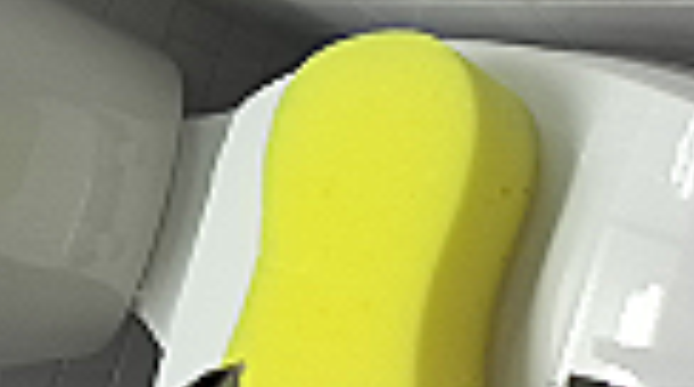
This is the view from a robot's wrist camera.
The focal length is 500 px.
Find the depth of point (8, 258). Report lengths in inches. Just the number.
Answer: 15.8
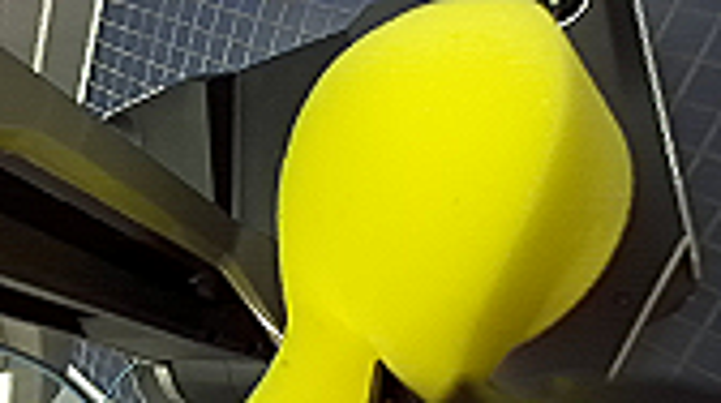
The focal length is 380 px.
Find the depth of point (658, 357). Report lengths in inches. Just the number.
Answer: 20.4
